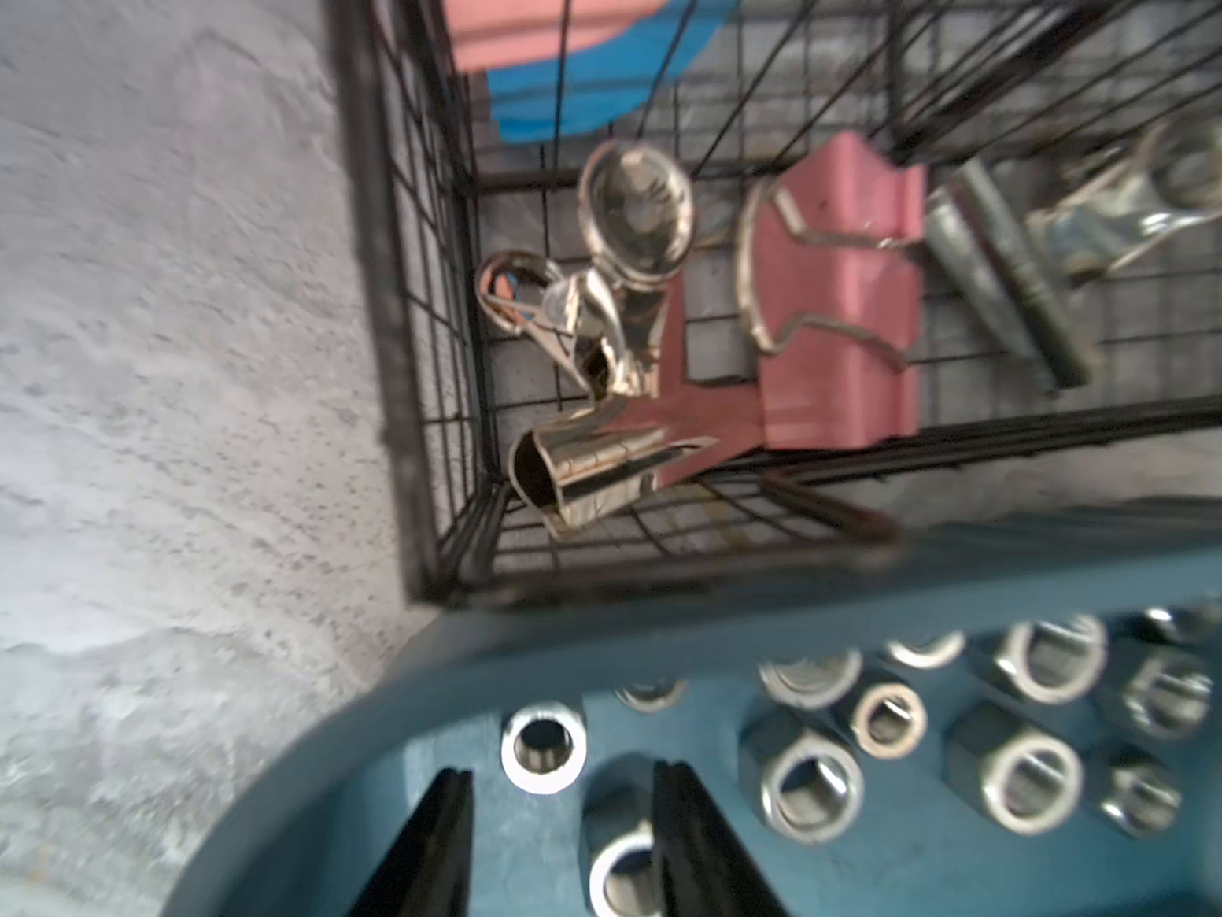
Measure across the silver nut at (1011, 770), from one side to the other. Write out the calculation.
Physical span: about 2.3 cm
Edges: (987, 816), (1036, 726)
Span in pixels = sqrt((1036 - 987)^2 + (816 - 726)^2) = 102 px
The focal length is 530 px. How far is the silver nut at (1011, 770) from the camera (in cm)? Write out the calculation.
Depth = focal length * physical span / span in pixels = 530 * 2.3 / 102 = 12.0 cm
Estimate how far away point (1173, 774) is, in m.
0.135
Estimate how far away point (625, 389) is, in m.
0.090
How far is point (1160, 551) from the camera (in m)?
0.062
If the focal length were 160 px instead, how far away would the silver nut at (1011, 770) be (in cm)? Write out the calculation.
Depth = focal length * physical span / span in pixels = 160 * 2.3 / 102 = 3.6 cm
